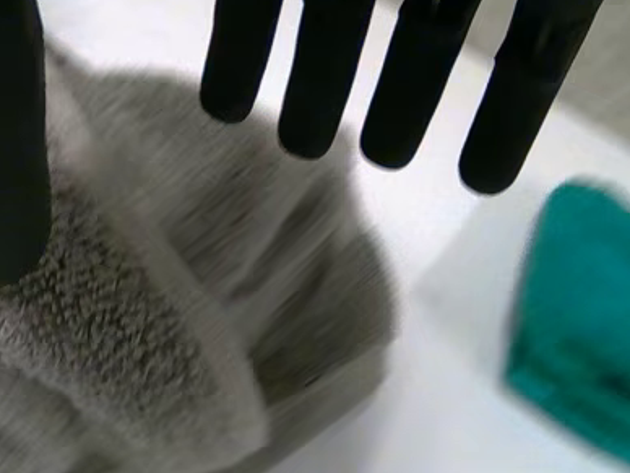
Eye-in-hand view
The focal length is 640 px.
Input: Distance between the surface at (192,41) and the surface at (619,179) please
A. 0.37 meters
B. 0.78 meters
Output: A. 0.37 meters
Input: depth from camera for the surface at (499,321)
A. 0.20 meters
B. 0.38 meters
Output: B. 0.38 meters
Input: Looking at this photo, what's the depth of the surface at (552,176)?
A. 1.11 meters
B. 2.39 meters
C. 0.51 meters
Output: C. 0.51 meters
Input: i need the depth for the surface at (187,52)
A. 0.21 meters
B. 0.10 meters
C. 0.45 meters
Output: C. 0.45 meters
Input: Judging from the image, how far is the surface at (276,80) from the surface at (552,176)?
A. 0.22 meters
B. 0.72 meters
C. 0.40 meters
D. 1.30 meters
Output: A. 0.22 meters
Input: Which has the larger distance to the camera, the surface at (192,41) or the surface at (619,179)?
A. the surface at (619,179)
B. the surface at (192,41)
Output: A. the surface at (619,179)
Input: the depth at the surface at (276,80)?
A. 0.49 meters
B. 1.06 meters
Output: A. 0.49 meters
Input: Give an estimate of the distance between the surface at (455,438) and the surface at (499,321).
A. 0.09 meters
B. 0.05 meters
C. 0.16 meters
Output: A. 0.09 meters
